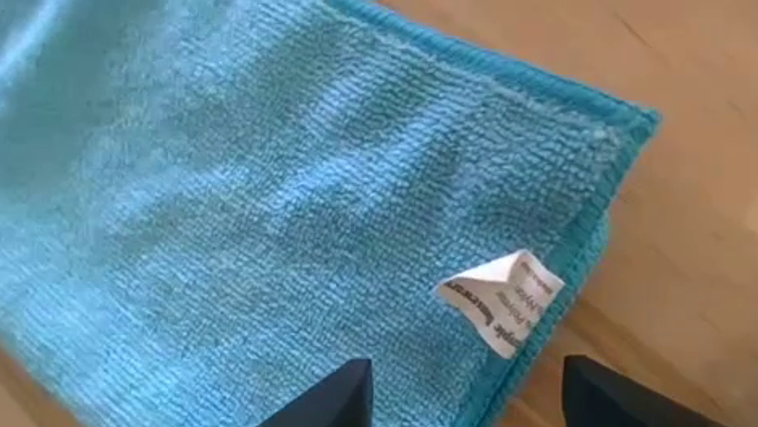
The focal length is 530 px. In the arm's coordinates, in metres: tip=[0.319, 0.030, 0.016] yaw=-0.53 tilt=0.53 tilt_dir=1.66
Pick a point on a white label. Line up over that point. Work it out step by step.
White label: at (503, 300)
Where the gripper would land: (493, 369)
Error right in the image ≈ 0.005 m
Error up in the image ≈ 0.016 m
Image right, in the arm's axes = (cos(yaw), sin(yaw)) = (cos(-0.53), sin(-0.53)) = (0.863, -0.506)
Image up, in the arm's axes = (-sin(yaw), cos(yaw)) = (0.506, 0.863)
Move = error right × image right + error up × image up = 0.005 × (0.863, -0.506) + 0.016 × (0.506, 0.863) = (0.012, 0.011) m
Target = tip + move = (0.319, 0.030) + (0.012, 0.011) = (0.331, 0.041) m
Length of the move = √(0.012² + 0.011²) = 0.016 m
Lined up already (within 0.02 m)? 0.016 < 0.02, so yes
